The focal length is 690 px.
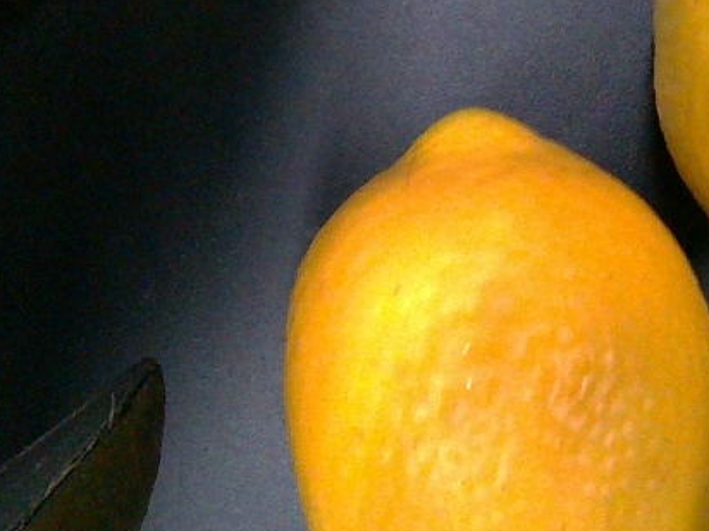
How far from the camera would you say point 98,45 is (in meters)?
0.141

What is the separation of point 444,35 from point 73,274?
9.2cm

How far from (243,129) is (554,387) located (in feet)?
0.289

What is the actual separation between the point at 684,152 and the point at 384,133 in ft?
0.195

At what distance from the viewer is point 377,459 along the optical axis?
0.075 metres

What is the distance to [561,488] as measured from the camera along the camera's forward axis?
7.1cm

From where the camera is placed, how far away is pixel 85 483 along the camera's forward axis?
0.080 meters

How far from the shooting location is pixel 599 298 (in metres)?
0.074

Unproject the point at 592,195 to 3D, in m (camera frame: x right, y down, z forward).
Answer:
(0.029, -0.009, 0.082)

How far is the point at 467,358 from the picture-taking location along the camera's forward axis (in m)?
0.073

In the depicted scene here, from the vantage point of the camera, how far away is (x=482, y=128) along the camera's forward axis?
102 mm

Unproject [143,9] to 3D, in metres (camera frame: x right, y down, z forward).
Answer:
(-0.043, -0.052, 0.138)

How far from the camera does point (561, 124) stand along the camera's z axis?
4.84 inches

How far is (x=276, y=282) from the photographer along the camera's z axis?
0.455ft

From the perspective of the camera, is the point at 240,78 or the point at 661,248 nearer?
the point at 661,248

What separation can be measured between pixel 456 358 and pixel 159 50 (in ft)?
0.324

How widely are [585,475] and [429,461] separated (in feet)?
0.054

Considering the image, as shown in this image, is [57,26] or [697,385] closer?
[697,385]

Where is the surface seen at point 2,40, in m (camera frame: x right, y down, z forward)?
(-0.074, -0.048, 0.146)

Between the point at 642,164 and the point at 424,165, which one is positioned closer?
the point at 424,165
